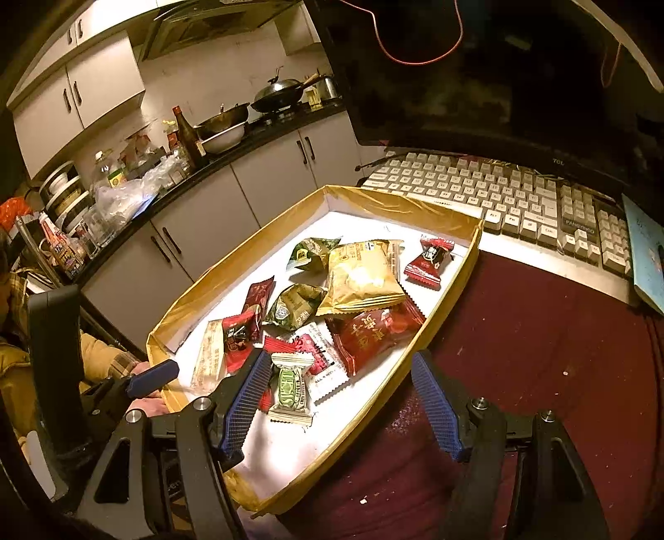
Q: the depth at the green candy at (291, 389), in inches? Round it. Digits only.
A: 6
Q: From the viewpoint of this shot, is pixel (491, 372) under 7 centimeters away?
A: No.
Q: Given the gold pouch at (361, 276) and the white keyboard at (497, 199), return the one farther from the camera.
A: white keyboard
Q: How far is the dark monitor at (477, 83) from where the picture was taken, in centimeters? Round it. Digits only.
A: 26
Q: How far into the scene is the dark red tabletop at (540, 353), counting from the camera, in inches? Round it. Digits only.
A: 6
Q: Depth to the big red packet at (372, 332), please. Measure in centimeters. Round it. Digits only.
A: 17
